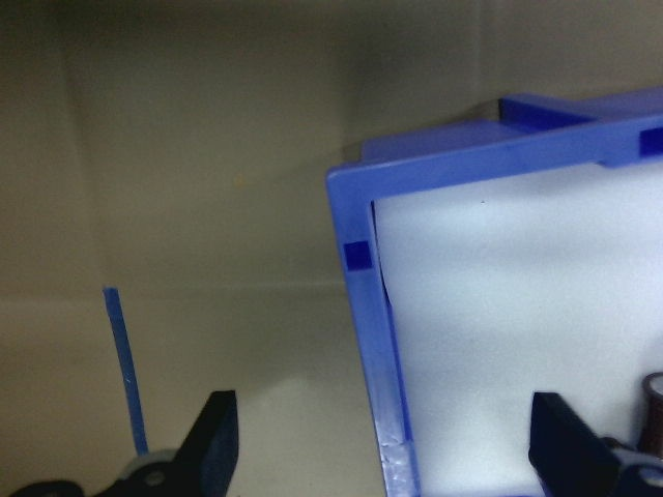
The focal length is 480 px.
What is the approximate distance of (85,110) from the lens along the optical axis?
0.26 metres

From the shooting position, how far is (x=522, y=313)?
0.28 meters

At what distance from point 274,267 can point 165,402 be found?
4.91 inches

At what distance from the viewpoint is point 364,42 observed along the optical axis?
248mm

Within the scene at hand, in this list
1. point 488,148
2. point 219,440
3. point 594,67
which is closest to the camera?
point 219,440

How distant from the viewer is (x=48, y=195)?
28.0 centimetres

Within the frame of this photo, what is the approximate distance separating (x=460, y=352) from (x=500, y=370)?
0.03m

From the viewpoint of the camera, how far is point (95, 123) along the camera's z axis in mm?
265

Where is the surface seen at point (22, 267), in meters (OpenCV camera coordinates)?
(-0.194, 0.012, 0.296)

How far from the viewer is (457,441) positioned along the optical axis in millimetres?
304

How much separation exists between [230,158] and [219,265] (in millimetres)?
65

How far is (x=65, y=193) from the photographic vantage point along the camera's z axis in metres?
0.28

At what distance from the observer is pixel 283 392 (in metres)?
0.31

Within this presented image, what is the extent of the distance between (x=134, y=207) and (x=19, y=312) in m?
0.11

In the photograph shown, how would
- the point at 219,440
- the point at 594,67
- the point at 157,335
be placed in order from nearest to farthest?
the point at 219,440, the point at 594,67, the point at 157,335

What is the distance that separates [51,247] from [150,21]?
14.7 cm

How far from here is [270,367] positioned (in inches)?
12.15

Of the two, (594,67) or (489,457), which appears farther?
(489,457)

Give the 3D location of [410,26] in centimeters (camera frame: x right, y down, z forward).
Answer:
(3.8, -11.4, 24.5)

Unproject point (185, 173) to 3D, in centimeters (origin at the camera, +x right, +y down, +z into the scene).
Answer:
(-8.5, -4.3, 27.2)

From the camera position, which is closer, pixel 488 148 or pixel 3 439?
pixel 488 148

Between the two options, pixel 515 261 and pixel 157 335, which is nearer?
pixel 515 261

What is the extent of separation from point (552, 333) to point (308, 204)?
0.16 m
